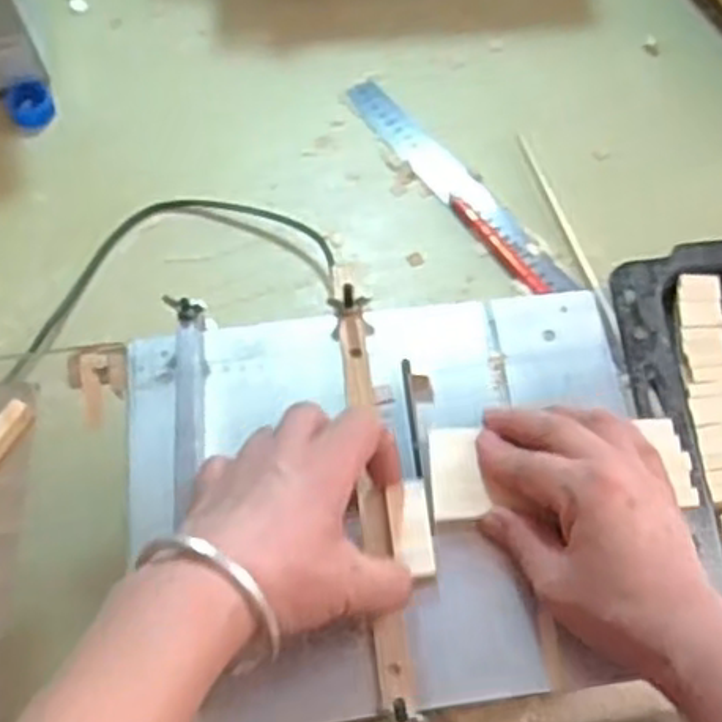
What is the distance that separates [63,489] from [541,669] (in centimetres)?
26.3

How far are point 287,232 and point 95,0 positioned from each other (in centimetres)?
28.9

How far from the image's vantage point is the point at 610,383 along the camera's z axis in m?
0.536

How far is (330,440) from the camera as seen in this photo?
18.27 inches

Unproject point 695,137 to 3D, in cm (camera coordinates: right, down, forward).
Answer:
(25.2, -16.7, 73.8)

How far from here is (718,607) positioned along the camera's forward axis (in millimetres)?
394

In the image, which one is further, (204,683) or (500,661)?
(500,661)

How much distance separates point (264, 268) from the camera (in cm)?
71.4

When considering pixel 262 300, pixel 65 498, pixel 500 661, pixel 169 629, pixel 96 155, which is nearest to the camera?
pixel 169 629

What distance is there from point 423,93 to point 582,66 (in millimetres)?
130

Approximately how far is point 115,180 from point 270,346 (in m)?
0.263

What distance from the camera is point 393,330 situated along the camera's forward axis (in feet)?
1.855

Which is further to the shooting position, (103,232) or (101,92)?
(101,92)

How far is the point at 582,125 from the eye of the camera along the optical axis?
757mm

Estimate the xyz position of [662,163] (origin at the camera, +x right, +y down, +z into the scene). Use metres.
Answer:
(0.225, -0.146, 0.731)

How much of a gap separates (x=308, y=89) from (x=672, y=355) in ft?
1.172

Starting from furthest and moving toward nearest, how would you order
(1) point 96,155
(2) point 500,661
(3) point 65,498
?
(1) point 96,155 → (3) point 65,498 → (2) point 500,661

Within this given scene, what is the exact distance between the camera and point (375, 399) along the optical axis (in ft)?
1.778

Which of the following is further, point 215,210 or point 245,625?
point 215,210

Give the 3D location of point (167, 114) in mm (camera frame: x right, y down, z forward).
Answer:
(-144, -185, 793)

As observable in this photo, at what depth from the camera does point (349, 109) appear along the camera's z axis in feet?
2.556

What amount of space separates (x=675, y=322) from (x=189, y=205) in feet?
1.166

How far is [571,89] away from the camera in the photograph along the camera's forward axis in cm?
77.8
